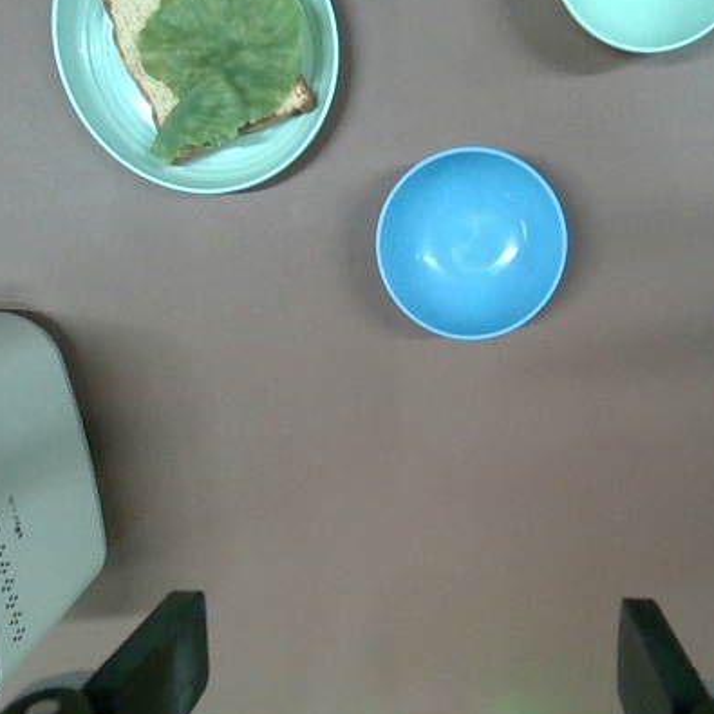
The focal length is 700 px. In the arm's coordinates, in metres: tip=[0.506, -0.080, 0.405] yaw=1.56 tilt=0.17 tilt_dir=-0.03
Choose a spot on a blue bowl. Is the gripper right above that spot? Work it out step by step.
Blue bowl: at (472, 243)
Spot straight below the gripper: (444, 330)
Offset right in the image ≈ 0.022 m
Offset up in the image ≈ 0.059 m
Image right, in the arm's axes = (cos(yaw), sin(yaw)) = (cos(1.56), sin(1.56)) = (0.011, 1.000)
Image up, in the arm's axes = (-sin(yaw), cos(yaw)) = (-1.000, 0.011)
Move = offset right * image right + offset up * image up = 0.022 * (0.011, 1.000) + 0.059 * (-1.000, 0.011) = (-0.059, 0.023) m
Goal = tip + move = (0.506, -0.080) + (-0.059, 0.023) = (0.447, -0.057) m
Length of the move = sqrt((-0.059)^2 + 0.023^2) = 0.063 m
Lined up (within 0.02 m)? 0.063 >= 0.02, so no
